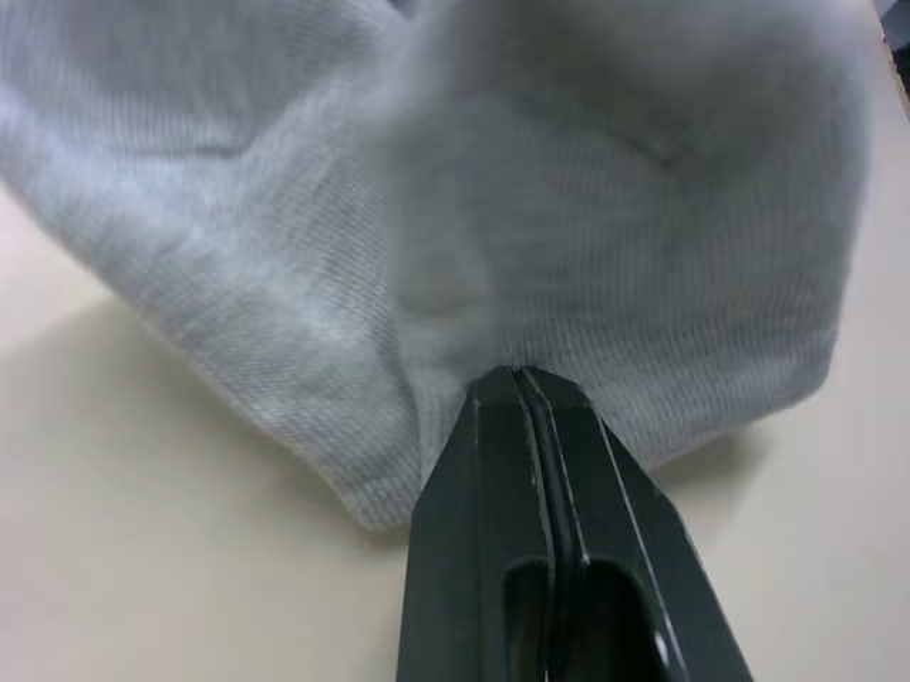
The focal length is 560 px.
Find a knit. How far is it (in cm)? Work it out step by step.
Location: (570, 186)
Edges: (86, 264), (849, 264)
Apparent span = 849 - 86 = 763 px
Real span ≈ 11.5 cm
Distance = focal length · real span / apparent span = 560 · 11.5 / 763 = 8.4 cm
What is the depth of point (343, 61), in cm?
9.5
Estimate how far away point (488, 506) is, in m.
0.060
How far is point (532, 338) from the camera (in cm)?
9.3
